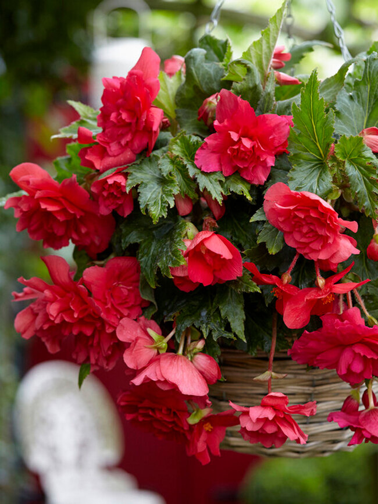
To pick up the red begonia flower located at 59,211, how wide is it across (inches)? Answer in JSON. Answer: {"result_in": 3.5}
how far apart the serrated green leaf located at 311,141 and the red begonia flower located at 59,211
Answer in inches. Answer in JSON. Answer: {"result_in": 11.8}
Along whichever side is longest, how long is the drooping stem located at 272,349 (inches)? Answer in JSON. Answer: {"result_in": 3.6}
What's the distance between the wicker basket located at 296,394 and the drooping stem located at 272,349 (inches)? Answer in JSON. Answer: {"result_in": 3.7}
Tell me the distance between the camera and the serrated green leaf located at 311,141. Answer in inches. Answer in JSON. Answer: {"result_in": 36.7}
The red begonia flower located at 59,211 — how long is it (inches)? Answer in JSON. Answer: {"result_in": 5.6}
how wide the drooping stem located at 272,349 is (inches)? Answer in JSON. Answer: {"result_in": 0.2}
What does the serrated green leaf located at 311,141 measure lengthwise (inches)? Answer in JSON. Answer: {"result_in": 5.2}
